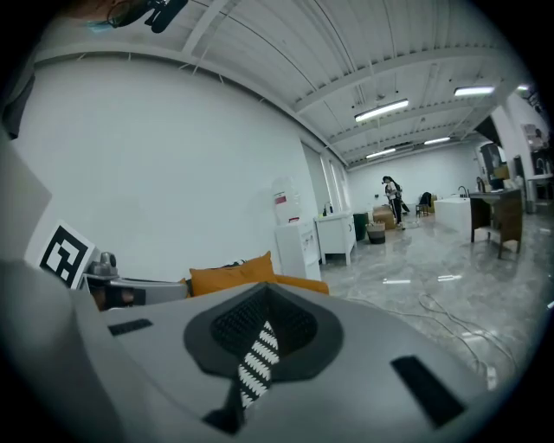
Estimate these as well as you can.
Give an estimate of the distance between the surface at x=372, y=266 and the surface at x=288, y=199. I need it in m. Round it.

Around 1.55 meters

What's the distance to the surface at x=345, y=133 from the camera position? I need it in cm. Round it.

Around 300 centimeters

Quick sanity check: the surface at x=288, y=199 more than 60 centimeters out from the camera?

Yes

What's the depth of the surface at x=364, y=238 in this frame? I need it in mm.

Around 2851 millimeters

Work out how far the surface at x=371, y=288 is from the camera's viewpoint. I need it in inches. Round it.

Around 43 inches

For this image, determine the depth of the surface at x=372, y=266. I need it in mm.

Around 1529 millimeters

